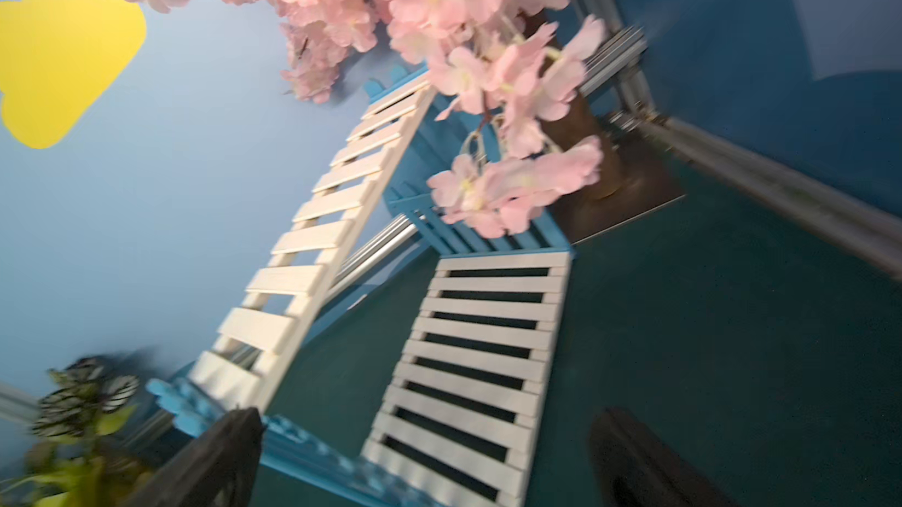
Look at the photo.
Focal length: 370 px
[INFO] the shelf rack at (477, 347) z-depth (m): 0.458
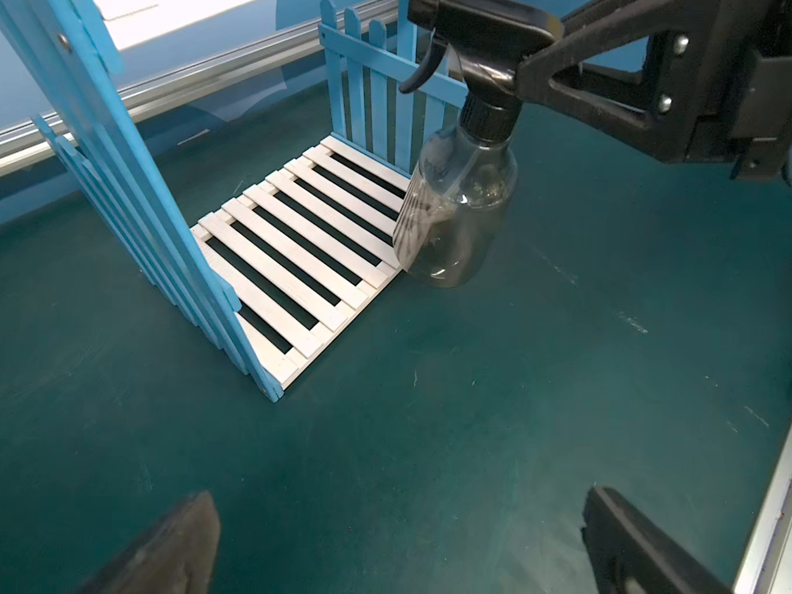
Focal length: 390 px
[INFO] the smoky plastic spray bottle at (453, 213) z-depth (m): 0.235
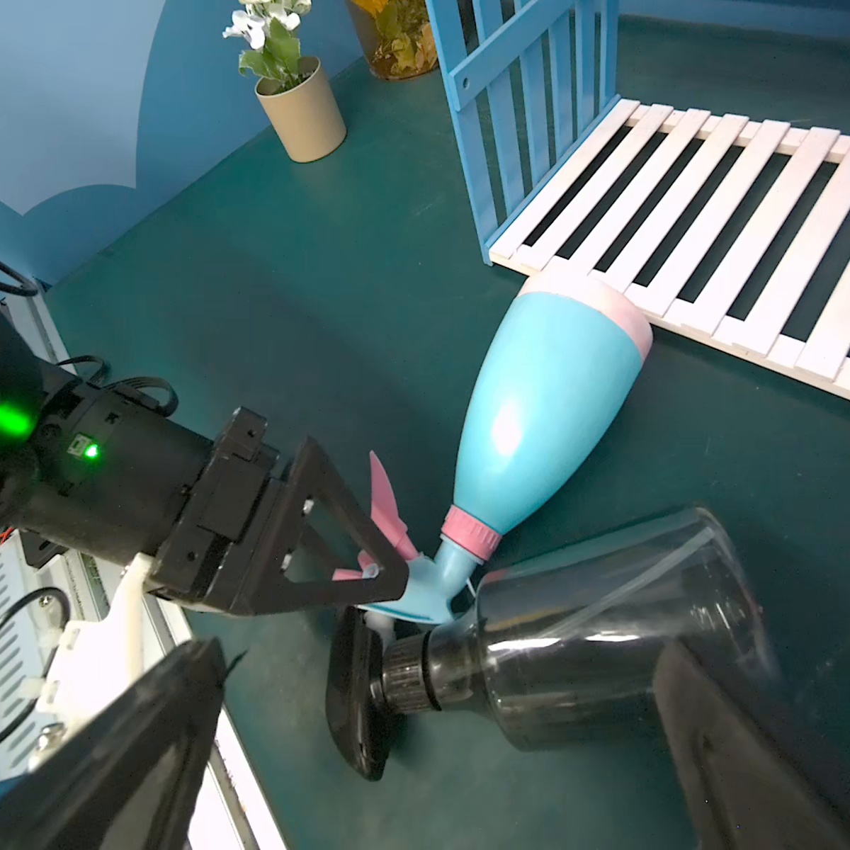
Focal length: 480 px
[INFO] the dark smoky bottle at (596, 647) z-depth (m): 0.178
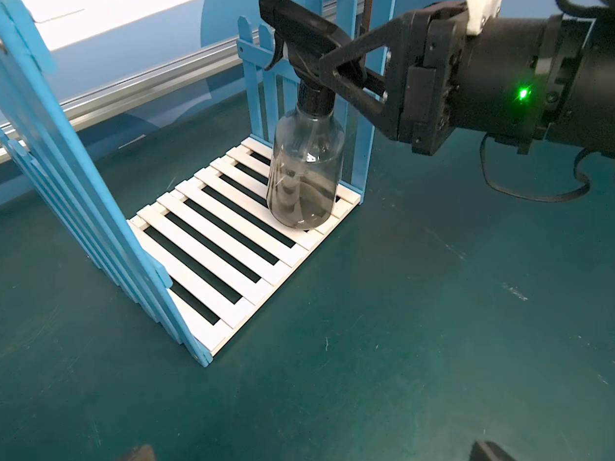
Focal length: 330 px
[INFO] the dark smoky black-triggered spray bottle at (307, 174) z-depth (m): 0.331
